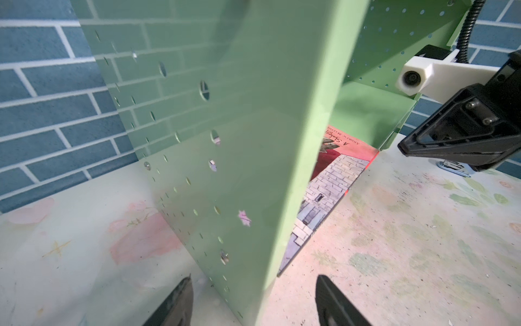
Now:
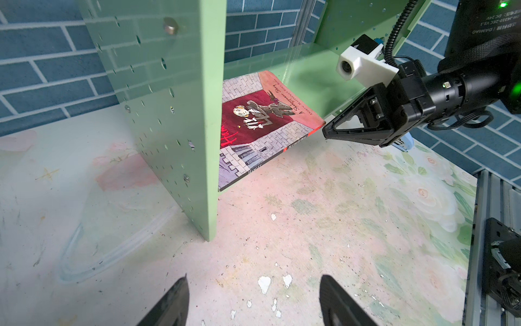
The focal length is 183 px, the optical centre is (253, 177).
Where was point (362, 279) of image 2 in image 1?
out of view
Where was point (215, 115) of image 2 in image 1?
[310, 165]
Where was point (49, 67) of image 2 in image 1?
[74, 132]
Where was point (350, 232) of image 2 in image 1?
[443, 299]
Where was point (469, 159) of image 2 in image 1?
out of view
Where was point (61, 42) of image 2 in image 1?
[87, 108]
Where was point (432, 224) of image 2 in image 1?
out of view
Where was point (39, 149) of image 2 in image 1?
[53, 219]
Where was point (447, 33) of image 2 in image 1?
[483, 46]
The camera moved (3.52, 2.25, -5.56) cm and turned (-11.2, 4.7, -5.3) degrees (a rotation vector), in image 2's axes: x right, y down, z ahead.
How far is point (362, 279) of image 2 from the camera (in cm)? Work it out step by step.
Match in image 1: out of view, so can't triangulate
Estimated depth ≈ 29.1 cm
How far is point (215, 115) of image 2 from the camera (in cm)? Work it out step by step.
Match in image 1: (310, 165)
Lens distortion: small
Without the rotation = (310, 165) rotated by (11.2, -4.7, 5.3) degrees = (298, 134)
Disparity in x = 298 − 215 = 83 px
Pixels from centre = 298 − 253 = 45 px
Depth = (focal length × move right − pixels from centre × move ahead) / disparity = (183 × 3.52 − 45 × (-5.56)) / 83 = (644.16 − (-250.2)) / 83 = 894.36 / 83 = 10.8 cm
